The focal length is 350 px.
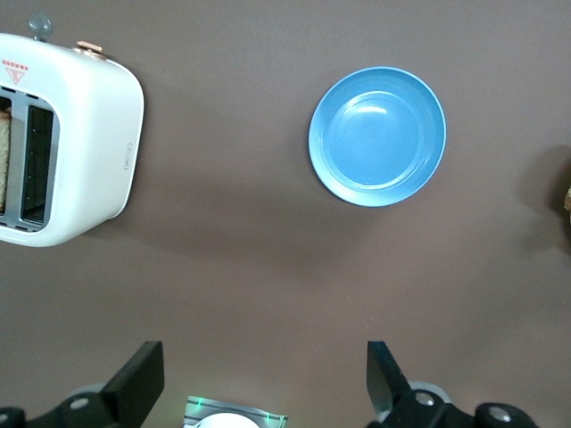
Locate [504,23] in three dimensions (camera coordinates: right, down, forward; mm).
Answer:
(303, -273, 481)

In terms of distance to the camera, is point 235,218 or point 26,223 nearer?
point 26,223

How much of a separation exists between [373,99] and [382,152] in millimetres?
79

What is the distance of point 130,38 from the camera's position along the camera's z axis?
1.576 ft

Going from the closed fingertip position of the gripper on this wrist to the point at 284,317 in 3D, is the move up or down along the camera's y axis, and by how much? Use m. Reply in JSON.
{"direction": "down", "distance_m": 0.114}

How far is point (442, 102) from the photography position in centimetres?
51.0

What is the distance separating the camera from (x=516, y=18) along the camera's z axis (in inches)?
18.89

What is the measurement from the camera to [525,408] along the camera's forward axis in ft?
2.196

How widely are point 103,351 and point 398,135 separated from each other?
63.1cm

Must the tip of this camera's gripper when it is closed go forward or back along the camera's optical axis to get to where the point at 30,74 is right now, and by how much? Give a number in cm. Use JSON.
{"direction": "forward", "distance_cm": 17.7}

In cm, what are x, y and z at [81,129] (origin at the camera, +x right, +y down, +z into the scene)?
(-22.0, -9.4, 36.4)

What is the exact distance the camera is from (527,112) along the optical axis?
0.515 meters

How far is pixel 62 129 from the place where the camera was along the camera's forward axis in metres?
0.356

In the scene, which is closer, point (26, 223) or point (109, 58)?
point (26, 223)

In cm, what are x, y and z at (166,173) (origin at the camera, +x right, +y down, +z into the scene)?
(-18.9, -6.9, 53.4)

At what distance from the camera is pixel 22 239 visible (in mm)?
388

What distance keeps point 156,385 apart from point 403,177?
1.538 feet

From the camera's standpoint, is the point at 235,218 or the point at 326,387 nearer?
the point at 235,218

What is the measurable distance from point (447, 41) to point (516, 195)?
265mm

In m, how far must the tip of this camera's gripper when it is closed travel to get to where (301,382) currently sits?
0.544

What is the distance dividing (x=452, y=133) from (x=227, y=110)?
0.342 metres

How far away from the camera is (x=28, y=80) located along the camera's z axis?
1.125 ft

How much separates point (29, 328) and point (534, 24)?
94.0 centimetres

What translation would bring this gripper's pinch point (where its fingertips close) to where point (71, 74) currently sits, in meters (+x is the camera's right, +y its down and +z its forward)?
(-0.210, -0.208, 0.183)

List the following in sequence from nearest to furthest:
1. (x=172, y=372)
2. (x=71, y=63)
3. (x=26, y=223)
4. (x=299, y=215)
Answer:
(x=71, y=63) → (x=26, y=223) → (x=299, y=215) → (x=172, y=372)

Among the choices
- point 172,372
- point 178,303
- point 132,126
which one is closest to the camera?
point 132,126

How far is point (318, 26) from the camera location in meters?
0.480
